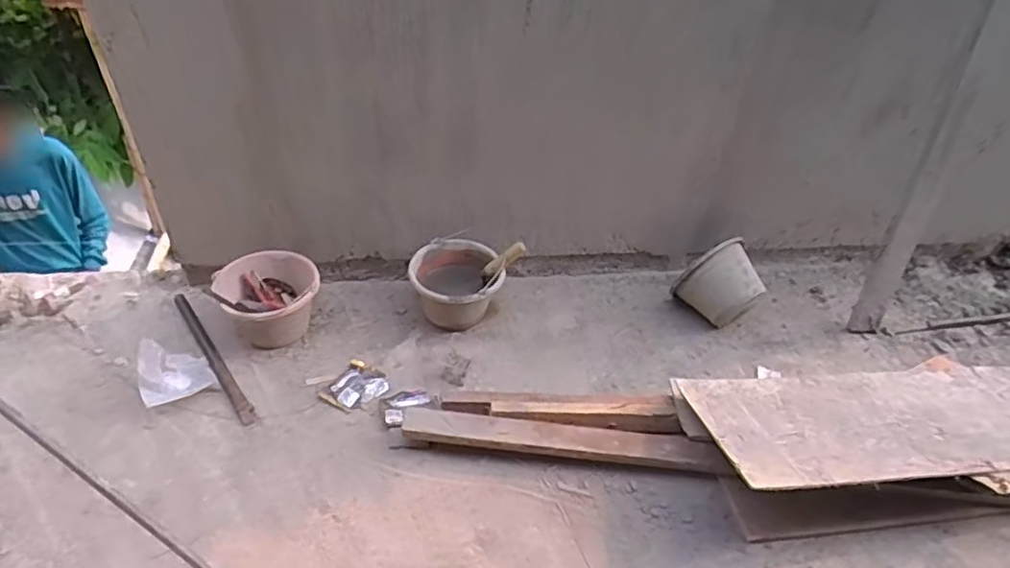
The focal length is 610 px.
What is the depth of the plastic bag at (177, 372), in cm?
134.2
